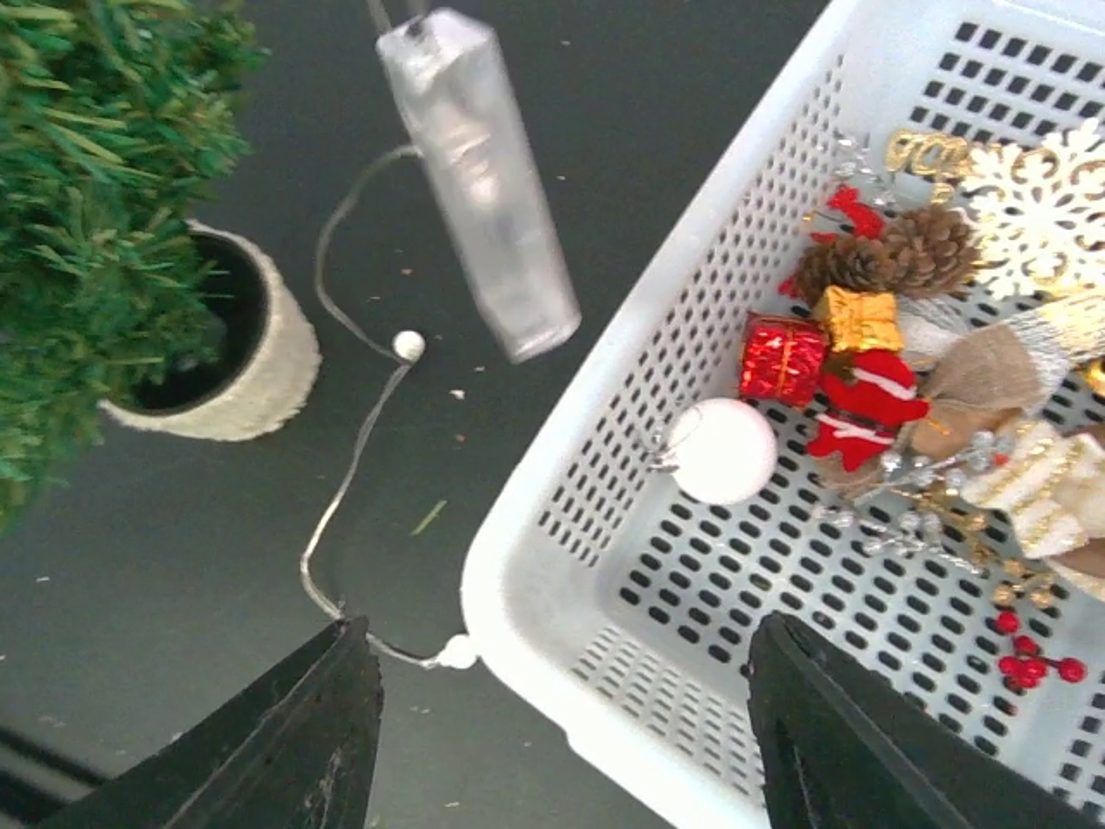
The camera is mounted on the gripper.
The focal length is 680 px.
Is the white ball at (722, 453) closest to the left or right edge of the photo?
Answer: Right
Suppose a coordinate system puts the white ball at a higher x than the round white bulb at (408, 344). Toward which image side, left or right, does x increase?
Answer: Right
